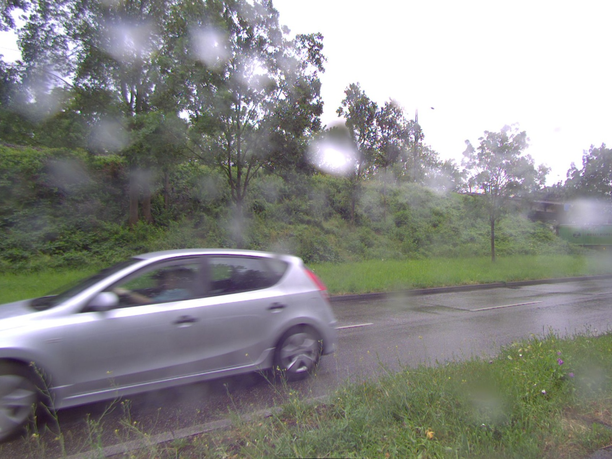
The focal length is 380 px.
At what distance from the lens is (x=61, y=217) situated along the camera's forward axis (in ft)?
53.7

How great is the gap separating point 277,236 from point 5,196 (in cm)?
1189

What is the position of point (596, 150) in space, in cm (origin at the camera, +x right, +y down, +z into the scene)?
(2262, -594, 2842)

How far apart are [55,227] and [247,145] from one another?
8541 millimetres

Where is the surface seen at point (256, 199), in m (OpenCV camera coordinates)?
(-2.90, -1.71, 22.12)

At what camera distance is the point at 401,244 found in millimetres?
21625

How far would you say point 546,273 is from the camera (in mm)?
16474

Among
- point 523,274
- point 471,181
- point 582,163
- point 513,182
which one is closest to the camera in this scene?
point 523,274

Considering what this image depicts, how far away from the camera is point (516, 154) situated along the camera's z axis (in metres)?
20.1

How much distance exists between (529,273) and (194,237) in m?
14.8

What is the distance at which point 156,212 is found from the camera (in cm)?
1854

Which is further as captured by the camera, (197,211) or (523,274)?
(197,211)

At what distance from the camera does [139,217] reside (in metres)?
17.8

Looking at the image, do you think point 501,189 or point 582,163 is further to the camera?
point 582,163

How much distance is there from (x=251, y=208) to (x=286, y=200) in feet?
7.24

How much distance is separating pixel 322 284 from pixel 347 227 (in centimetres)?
1903

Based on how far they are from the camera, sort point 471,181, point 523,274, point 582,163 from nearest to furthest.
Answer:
point 523,274, point 471,181, point 582,163

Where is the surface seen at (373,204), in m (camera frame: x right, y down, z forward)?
(4.96, -1.78, 27.44)

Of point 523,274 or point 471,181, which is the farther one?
point 471,181

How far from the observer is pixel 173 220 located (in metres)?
18.1

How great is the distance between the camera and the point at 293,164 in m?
12.2

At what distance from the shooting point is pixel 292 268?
5960mm

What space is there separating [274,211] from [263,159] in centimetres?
853
